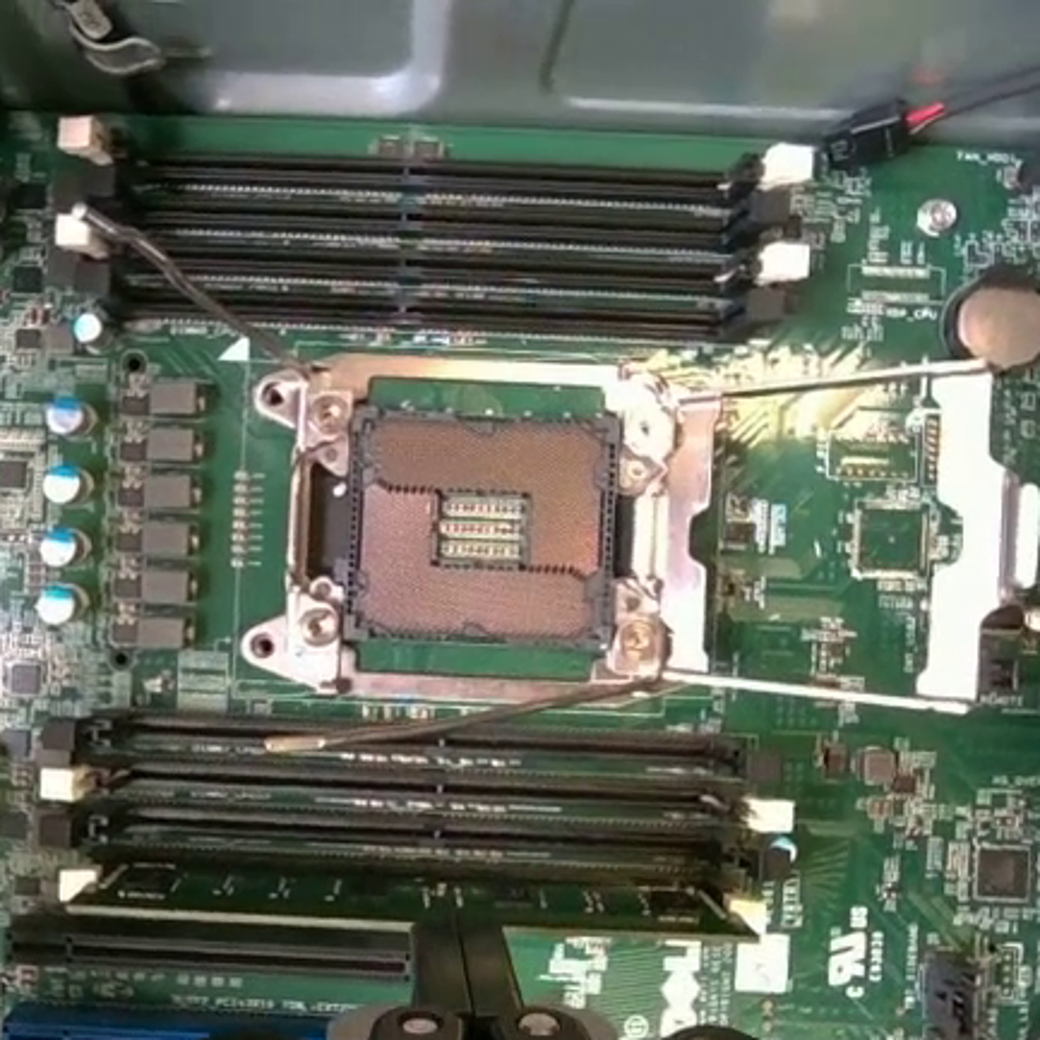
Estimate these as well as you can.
1. What's the z-distance of the ram from the camera? (Unit: cm) Digits only.
19.5
2. Determine the physical width of the open processor socket. (Unit: cm) Digits only.
8.6
3. Measure the straight-line distance from the open processor socket at (481, 532) to the ram at (387, 897). (Unit: cm) Digits only.
8.1
